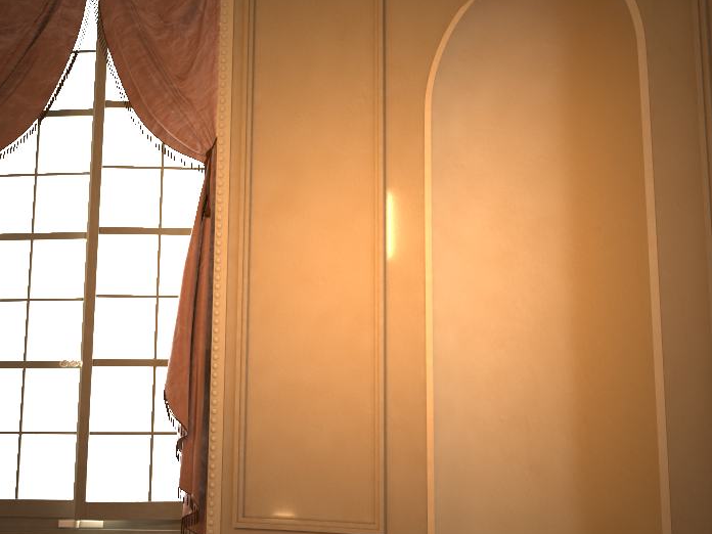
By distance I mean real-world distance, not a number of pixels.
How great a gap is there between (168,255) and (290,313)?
2.58ft

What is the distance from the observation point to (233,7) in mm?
4219

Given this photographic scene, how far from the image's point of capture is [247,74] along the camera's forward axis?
4.11 metres

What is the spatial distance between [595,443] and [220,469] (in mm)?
1561

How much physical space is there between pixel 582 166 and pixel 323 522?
1782 mm

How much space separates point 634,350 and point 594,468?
488mm

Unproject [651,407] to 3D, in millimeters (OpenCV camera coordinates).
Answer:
(1082, 516, 3303)

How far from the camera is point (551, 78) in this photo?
3.79 metres

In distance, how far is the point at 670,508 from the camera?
2777 millimetres

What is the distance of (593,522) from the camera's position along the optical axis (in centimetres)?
347

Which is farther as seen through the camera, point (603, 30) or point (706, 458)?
point (603, 30)

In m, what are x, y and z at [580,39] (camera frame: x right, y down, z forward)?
(0.91, -0.92, 3.67)

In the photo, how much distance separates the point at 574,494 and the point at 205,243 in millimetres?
1890

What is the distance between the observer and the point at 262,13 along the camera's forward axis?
13.7 feet

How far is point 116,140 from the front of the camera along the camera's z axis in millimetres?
4373

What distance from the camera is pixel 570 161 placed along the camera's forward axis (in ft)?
12.2

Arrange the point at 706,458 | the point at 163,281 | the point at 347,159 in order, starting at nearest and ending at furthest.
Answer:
the point at 706,458 < the point at 347,159 < the point at 163,281

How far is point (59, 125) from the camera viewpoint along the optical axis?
4526 millimetres

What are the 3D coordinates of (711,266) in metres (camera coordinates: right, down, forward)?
(1.08, 0.00, 2.73)

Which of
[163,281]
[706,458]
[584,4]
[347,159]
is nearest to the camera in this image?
[706,458]

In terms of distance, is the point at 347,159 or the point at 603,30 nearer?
the point at 603,30

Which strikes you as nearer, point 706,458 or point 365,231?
point 706,458

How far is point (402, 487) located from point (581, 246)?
1.20 m
